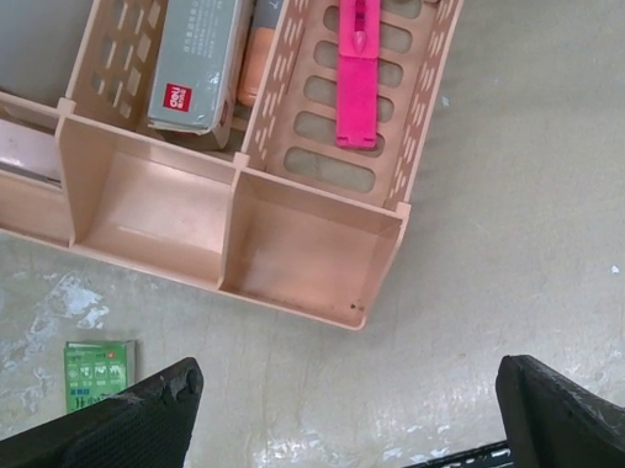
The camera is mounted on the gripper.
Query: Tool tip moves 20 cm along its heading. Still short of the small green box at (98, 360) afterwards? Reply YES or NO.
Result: NO
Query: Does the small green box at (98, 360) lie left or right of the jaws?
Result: Left
